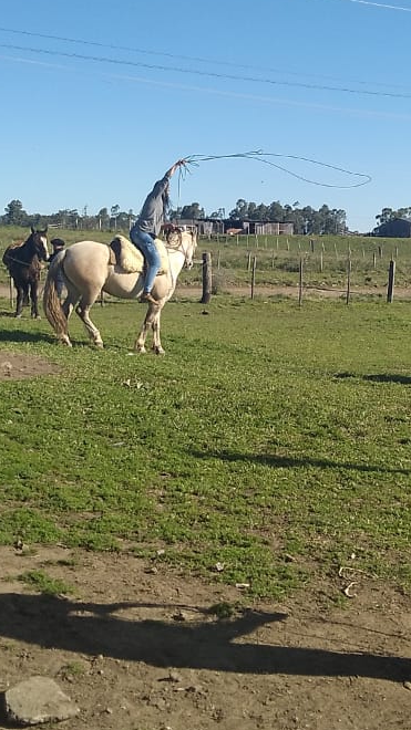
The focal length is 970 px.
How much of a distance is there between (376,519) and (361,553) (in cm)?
95

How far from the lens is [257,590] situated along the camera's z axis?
6.65m

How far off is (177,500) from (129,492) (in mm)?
459

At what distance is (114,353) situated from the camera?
1786cm

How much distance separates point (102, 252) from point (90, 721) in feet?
50.1

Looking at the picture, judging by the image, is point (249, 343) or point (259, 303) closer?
point (249, 343)

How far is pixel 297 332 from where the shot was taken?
2553cm

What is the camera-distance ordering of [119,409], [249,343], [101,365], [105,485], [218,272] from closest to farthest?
[105,485] < [119,409] < [101,365] < [249,343] < [218,272]

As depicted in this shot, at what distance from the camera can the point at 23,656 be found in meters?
5.56

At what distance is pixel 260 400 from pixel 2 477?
16.3 ft

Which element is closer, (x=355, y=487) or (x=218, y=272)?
(x=355, y=487)

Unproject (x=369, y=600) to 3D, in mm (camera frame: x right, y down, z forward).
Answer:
(1113, 1590, 6581)

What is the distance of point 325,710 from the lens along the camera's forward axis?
5013mm

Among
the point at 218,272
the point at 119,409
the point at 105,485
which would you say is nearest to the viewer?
the point at 105,485

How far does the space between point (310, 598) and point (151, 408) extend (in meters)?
5.97

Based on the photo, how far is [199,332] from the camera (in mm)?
24219

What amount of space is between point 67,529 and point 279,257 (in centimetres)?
5985

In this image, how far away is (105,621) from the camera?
6.10 m

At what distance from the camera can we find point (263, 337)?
23.2 metres

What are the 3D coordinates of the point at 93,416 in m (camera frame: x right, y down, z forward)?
(-1.31, 0.60, 11.57)

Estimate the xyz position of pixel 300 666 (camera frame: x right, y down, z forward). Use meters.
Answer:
(0.54, 1.69, 5.52)

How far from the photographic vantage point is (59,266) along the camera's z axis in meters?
19.4

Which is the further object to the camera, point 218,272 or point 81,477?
point 218,272
